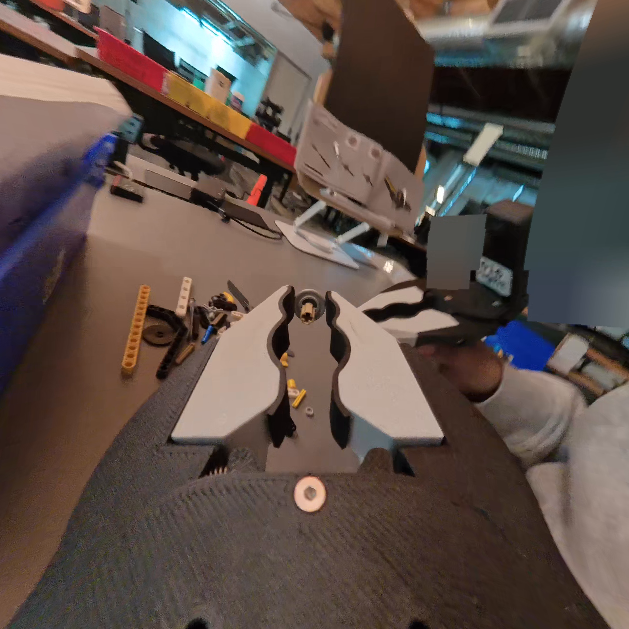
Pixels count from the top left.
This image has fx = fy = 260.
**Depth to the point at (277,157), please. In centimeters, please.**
170.6 cm

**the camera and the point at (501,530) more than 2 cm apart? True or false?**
True

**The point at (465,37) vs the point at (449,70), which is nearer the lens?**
The point at (465,37)

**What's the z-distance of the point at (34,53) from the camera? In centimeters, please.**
110.9 cm

